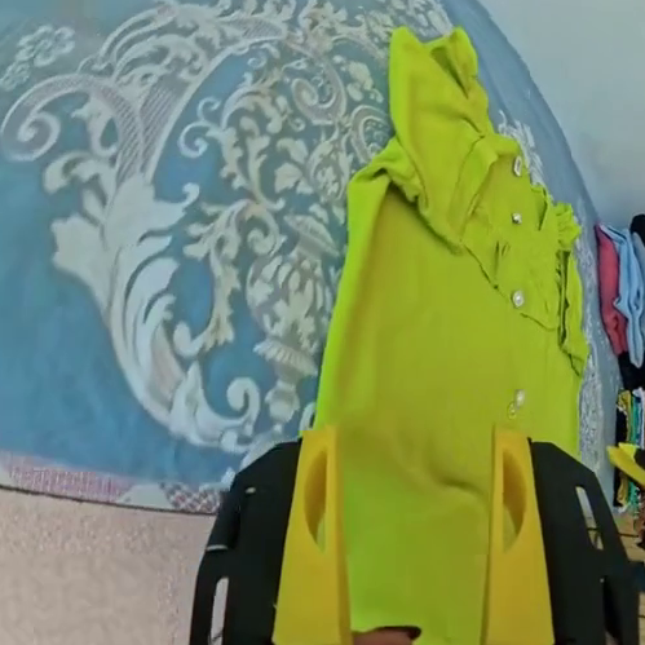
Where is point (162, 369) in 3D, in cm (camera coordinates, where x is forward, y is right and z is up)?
(19.4, -8.8, -2.0)

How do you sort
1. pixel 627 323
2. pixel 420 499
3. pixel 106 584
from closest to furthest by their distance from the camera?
pixel 420 499
pixel 106 584
pixel 627 323

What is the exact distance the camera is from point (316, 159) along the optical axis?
11.82 inches

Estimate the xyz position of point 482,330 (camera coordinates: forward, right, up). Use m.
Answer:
(0.420, 0.193, -0.002)

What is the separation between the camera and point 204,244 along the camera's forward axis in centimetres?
22.3

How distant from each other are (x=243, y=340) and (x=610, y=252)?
1.285 meters

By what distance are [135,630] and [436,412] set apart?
80.6 cm

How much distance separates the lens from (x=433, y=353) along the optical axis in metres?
0.346

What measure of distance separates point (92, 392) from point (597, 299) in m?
1.251

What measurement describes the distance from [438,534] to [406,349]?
18.1 centimetres

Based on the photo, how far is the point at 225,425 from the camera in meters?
0.210

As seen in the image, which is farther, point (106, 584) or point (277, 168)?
point (106, 584)

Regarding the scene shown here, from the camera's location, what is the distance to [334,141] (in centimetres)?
31.9

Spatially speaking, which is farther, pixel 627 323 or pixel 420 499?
pixel 627 323

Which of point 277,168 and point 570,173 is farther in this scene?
point 570,173

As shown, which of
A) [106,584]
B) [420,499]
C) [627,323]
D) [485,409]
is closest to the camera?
[420,499]

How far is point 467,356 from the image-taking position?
38.6 cm

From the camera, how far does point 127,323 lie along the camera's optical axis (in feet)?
0.616

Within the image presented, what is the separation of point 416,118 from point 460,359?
0.910ft

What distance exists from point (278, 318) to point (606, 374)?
1166mm

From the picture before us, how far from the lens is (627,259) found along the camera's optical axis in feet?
3.078

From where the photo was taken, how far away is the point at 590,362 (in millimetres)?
776

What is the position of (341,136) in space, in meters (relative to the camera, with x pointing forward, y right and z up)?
(0.327, 0.010, 0.172)
